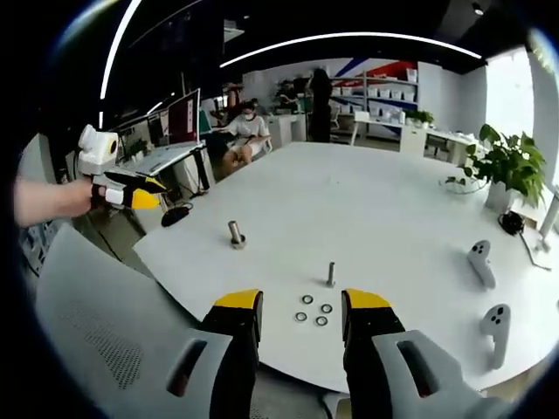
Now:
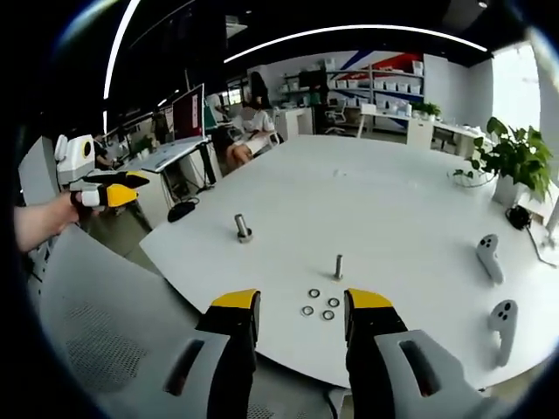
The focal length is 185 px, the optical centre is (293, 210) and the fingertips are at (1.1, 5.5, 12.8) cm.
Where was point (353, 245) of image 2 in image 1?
[345, 252]
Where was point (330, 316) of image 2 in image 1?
[324, 321]
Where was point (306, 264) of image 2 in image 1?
[298, 271]
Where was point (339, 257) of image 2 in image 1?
[332, 264]
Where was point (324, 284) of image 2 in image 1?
[317, 290]
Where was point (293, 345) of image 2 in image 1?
[287, 350]
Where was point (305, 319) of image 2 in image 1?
[298, 325]
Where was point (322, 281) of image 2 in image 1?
[315, 288]
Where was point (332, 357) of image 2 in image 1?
[327, 361]
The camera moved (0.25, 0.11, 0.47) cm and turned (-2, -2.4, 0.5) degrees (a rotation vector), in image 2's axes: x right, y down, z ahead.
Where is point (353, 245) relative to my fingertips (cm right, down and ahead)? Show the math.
Match in image 1: (345, 252)
Lens distortion: small
Corrected for the turn = (345, 252) rotated by (2, 2.4, -0.5) degrees = (353, 245)
Disparity in x = 353 - 353 = 0 px, too small to triangulate
Depth by eye ~ 36.5 cm
Right of the camera ~ 12.3 cm
Down from the camera ~ 7.3 cm
Offset = (right, down, depth) - fingertips = (12.3, 7.3, 36.5) - (1.1, 5.5, 12.8) = (11.2, 1.8, 23.7) cm
Between the fingers? no
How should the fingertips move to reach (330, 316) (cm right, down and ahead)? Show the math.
Match in image 1: (324, 321)
Lens distortion: too large to triangulate
Depth by eye ~ 24.8 cm
Right of the camera ~ 5.7 cm
Down from the camera ~ 16.3 cm
Offset = (right, down, depth) - fingertips = (5.7, 16.3, 24.8) - (1.1, 5.5, 12.8) = (4.6, 10.8, 12.0) cm
Between the fingers? no
